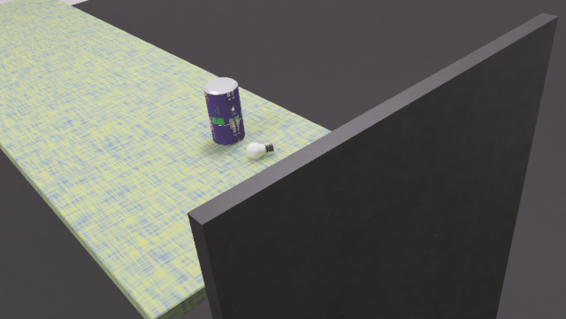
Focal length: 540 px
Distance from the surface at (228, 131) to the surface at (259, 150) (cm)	8.3 cm
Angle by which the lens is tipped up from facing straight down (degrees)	56°
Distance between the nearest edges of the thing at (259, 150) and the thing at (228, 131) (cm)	4.7 cm
